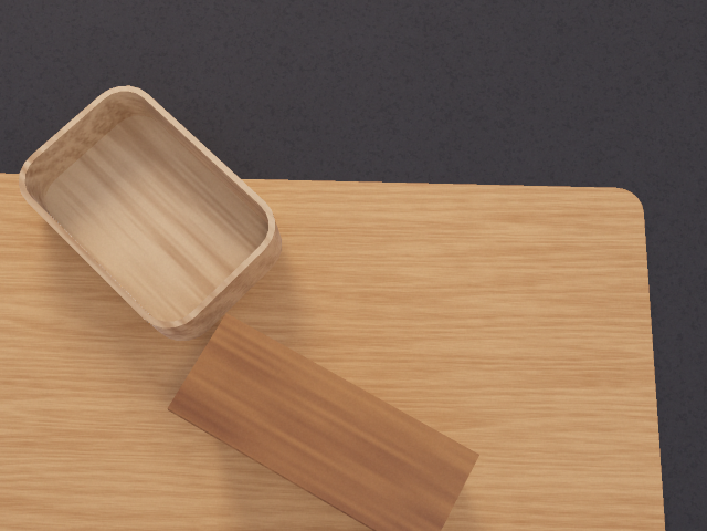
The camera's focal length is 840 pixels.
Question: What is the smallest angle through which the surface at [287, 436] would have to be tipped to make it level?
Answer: 0 deg.

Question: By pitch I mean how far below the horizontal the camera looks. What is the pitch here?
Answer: 73 deg.

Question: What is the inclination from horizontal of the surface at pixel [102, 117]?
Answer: 90 deg.

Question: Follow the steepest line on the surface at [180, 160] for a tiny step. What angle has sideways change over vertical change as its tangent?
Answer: 90 deg.

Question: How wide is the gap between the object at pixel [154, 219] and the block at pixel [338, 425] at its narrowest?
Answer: 1.0 inches.

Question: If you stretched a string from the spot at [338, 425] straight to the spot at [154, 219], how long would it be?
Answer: 6.0 inches.

